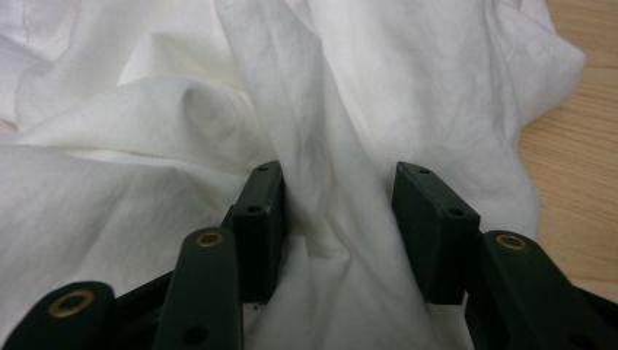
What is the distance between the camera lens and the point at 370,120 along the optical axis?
11.8 cm

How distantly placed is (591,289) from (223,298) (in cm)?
11.7

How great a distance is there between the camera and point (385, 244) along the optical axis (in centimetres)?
9.0

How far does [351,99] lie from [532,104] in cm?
7.2

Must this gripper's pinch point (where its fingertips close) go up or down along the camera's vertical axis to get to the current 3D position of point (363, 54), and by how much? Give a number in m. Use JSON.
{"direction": "up", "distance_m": 0.054}

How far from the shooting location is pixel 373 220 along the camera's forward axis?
0.306ft

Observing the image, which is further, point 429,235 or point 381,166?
point 381,166

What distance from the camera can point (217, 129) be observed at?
0.394 feet

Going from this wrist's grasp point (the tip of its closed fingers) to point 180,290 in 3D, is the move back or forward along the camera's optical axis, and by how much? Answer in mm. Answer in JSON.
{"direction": "back", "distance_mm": 58}

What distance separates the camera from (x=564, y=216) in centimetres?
11.4

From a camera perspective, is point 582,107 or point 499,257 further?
point 582,107

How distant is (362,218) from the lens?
0.095 metres

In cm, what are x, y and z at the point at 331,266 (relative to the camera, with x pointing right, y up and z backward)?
(0.7, -2.6, -9.1)

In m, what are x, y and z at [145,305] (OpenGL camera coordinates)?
(-0.032, -0.026, -0.062)

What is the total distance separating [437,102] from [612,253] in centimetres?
7.8

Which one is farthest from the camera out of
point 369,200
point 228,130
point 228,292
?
point 228,130

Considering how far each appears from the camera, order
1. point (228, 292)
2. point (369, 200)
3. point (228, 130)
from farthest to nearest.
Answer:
point (228, 130), point (369, 200), point (228, 292)

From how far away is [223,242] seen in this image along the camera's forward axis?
0.220 ft

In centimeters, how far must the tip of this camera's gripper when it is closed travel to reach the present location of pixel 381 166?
2.0

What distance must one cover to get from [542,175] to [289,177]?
0.101 metres

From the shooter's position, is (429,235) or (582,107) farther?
(582,107)

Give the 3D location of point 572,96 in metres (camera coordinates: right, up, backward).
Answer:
(0.114, 0.034, -0.136)

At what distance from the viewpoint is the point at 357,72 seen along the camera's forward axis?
0.122 metres

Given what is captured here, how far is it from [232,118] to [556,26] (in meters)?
0.177

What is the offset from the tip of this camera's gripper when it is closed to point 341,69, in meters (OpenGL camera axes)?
(0.004, 0.047, -0.010)

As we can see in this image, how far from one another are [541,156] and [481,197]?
0.165 ft

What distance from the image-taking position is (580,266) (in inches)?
4.14
